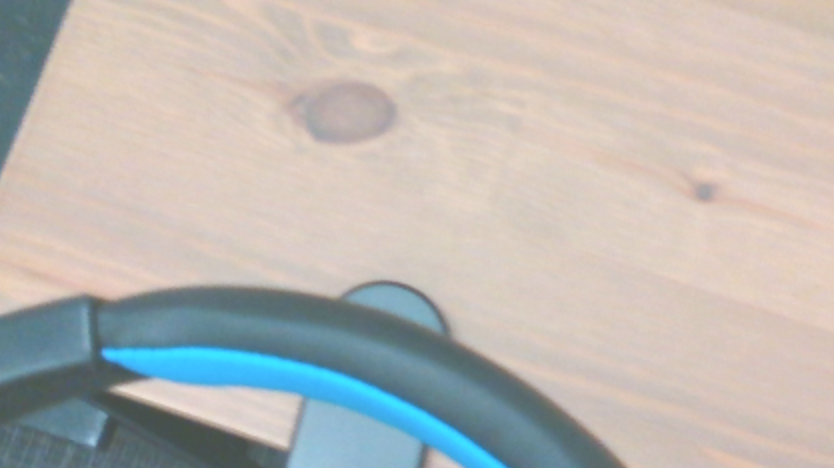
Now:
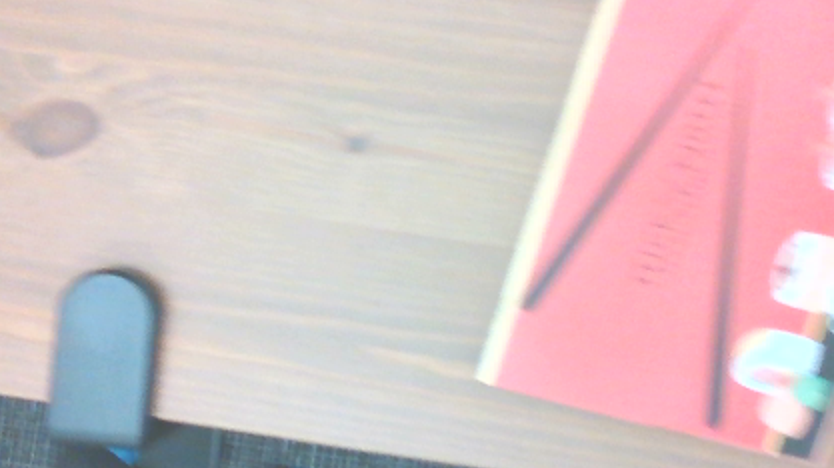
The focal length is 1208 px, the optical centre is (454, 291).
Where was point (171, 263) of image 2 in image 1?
[464, 294]
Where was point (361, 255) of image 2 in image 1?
[705, 332]
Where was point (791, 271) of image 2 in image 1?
out of view
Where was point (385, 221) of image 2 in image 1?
[742, 297]
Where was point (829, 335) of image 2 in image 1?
out of view
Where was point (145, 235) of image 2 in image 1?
[440, 259]
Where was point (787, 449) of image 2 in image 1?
out of view
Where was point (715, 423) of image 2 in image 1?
out of view
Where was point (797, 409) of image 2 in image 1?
out of view
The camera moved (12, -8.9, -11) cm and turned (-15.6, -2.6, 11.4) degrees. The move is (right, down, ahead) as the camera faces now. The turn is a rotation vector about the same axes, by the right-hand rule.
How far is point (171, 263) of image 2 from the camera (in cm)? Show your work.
Match in image 1: (464, 294)
Lens distortion: small
Without the rotation = (464, 294) rotated by (15.6, 2.6, -11.4) degrees = (487, -49)
Shift in x = 487 − 171 = 316 px
Pixels from centre = 487 − 454 = 33 px
Depth = (focal length × move right − pixels from centre × move ahead) ÷ shift = (1208 × 12 − 33 × (-11)) ÷ 316 = (14496 − (-363)) ÷ 316 = 14859 ÷ 316 = 47.0 cm
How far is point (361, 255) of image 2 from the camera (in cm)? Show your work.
Match in image 1: (705, 332)
Lens distortion: small
Without the rotation = (705, 332) rotated by (15.6, 2.6, -11.4) degrees = (742, -61)
Shift in x = 742 − 361 = 381 px
Pixels from centre = 742 − 454 = 288 px
Depth = (focal length × move right − pixels from centre × move ahead) ÷ shift = (1208 × 12 − 288 × (-11)) ÷ 381 = (14496 − (-3168)) ÷ 381 = 17664 ÷ 381 = 46.4 cm
